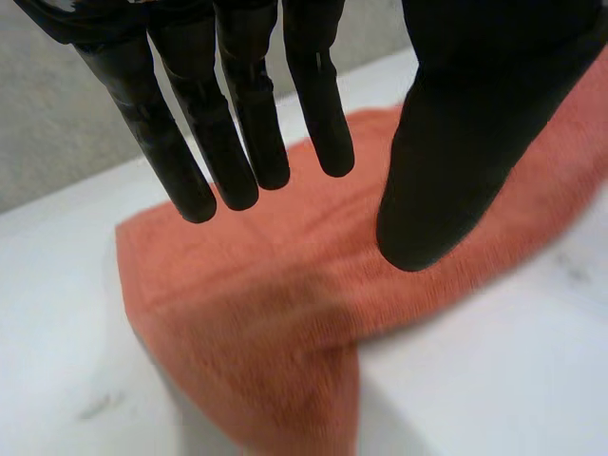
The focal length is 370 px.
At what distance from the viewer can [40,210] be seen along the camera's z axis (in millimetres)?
585

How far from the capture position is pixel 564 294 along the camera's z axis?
0.739 ft

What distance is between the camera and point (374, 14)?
813 mm

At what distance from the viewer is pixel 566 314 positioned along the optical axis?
0.214 m

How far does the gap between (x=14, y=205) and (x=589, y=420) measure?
0.798m

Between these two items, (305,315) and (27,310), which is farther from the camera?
(27,310)

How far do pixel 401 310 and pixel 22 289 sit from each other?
0.367 metres

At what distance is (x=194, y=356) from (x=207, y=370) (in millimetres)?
16

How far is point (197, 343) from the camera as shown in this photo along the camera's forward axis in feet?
0.755

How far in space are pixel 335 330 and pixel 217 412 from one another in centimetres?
7.8

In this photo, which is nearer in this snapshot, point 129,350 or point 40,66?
point 129,350

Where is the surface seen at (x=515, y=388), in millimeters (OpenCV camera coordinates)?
(105, 78, 184)

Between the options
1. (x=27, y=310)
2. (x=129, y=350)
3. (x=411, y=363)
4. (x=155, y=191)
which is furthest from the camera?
(x=155, y=191)

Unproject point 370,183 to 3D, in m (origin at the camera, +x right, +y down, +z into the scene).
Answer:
(0.062, -0.045, 0.351)

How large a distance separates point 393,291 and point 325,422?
9.2 cm

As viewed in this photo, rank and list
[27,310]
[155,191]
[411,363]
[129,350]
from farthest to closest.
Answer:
[155,191] > [27,310] > [129,350] > [411,363]

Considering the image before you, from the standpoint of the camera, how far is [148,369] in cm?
23.0

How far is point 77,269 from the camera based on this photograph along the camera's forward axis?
14.45 inches

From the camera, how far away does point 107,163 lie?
0.682 m

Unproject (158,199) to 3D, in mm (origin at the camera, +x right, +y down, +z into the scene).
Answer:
(-188, -41, 477)

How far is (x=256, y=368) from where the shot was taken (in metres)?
0.208

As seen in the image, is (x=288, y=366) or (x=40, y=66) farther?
(x=40, y=66)

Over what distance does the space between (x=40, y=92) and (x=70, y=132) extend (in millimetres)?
71
